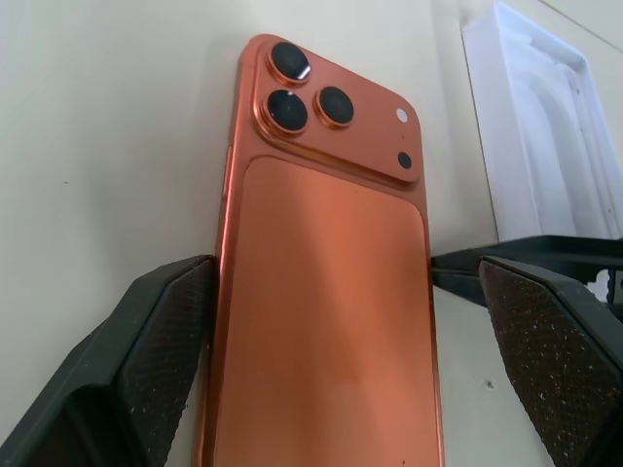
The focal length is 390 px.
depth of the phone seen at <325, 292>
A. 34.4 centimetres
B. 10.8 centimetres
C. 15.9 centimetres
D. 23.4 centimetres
B.

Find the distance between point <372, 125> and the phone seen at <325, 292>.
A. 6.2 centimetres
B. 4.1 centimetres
A.

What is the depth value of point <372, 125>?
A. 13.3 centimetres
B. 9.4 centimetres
A.

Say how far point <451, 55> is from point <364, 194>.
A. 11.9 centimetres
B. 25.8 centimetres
A.

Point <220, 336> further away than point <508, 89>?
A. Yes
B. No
B.

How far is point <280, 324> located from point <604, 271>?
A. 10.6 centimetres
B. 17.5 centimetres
A.

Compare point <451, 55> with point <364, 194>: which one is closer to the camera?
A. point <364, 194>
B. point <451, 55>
A.

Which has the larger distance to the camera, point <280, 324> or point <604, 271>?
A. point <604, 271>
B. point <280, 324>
A.

